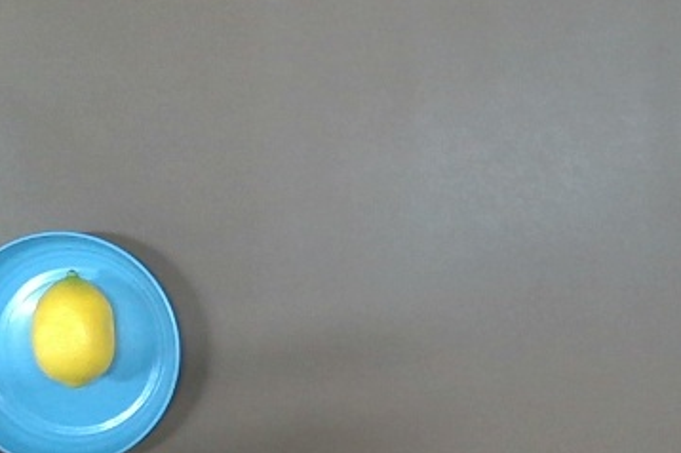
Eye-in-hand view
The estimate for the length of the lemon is 9.0 cm.
